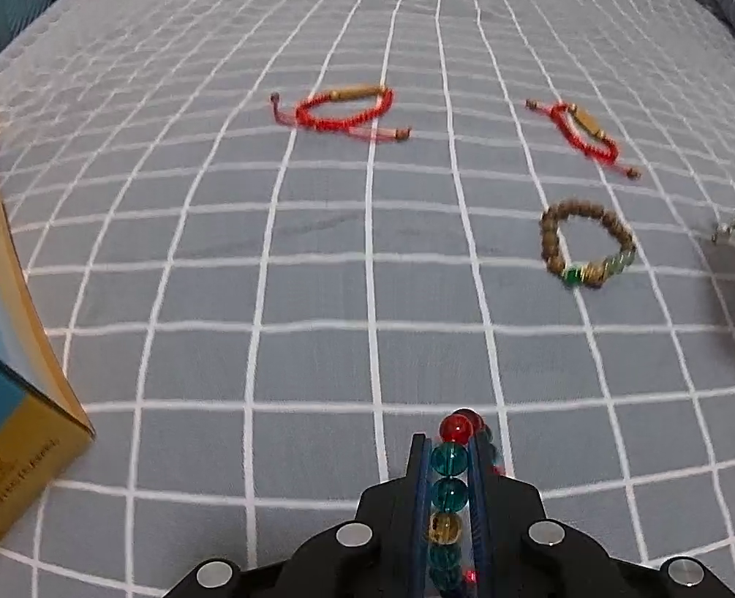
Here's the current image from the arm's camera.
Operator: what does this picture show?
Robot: A gripper holding a beaded strand above a grey checked cloth with several bracelets laid out on it.
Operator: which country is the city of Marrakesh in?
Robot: Morocco
Operator: Find the depth of point [125, 356]. [centimetres] Leave out the unit.
Robot: 17.9
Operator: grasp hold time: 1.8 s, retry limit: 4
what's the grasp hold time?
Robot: 1.8 s
Operator: Which is the more distant of point [686, 292] and point [629, 398]?
Robot: point [686, 292]
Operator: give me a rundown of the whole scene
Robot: A gripper is holding a strand of teal, red and amber-coloured beads over a grey cloth with a white grid pattern. Two red cord bracelets and a brown beaded one lie further back on the cloth. Part of a yellow and blue box shows at the left edge, and something is cut off at the right edge.
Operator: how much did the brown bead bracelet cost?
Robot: Can't tell its price from the photo.
